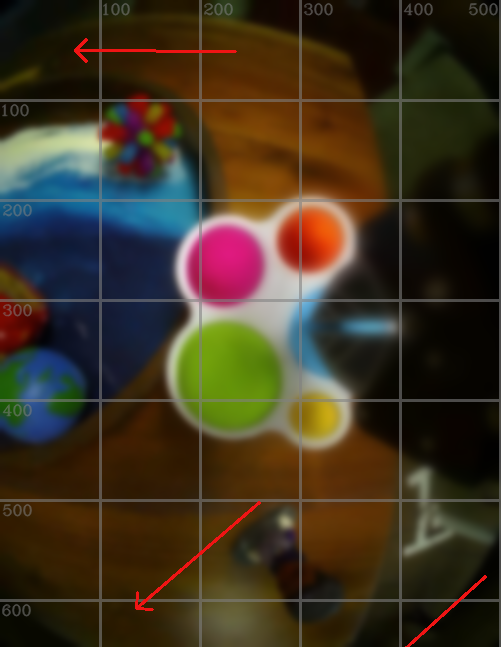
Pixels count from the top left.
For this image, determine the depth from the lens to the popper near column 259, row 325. Its depth is about 13.0 cm.
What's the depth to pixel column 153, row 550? Pixel column 153, row 550 sits about 18.4 cm away.
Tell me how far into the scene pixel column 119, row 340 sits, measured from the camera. Depth: 20.0 cm.
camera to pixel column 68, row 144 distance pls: Its depth is about 21.4 cm.
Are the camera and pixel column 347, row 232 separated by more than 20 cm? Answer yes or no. no
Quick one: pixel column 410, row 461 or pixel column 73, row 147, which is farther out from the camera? Looks like pixel column 410, row 461.
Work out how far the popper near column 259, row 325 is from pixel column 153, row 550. I'd say 22.7 cm.
